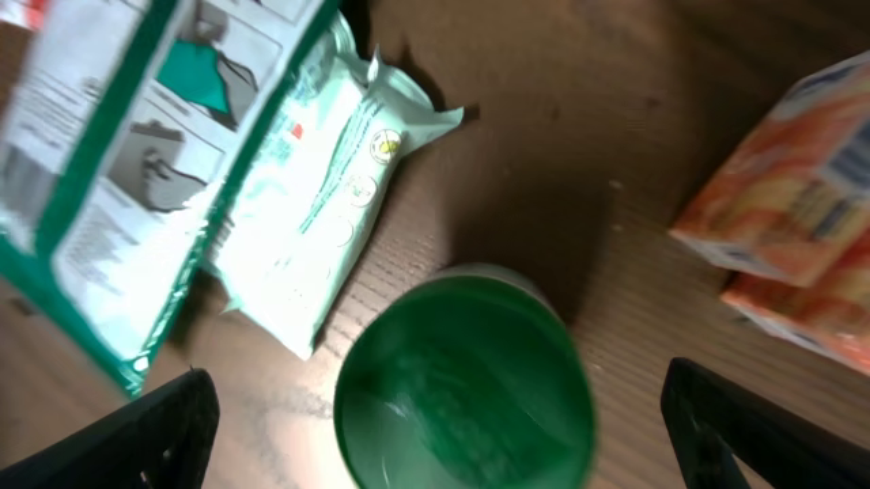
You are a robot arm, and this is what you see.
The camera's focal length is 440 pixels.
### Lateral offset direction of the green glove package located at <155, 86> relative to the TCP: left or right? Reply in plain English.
The green glove package located at <155, 86>? left.

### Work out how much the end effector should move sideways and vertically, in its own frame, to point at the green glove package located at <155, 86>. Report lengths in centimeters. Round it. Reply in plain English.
Move 12 cm left and 5 cm up.

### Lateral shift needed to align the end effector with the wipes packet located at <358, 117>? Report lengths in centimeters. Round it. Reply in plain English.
From here, 3 cm left.

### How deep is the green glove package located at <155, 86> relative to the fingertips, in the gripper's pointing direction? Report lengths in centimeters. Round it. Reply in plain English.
Something like 12 cm.

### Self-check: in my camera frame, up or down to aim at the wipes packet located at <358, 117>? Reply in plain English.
Move the hand up.

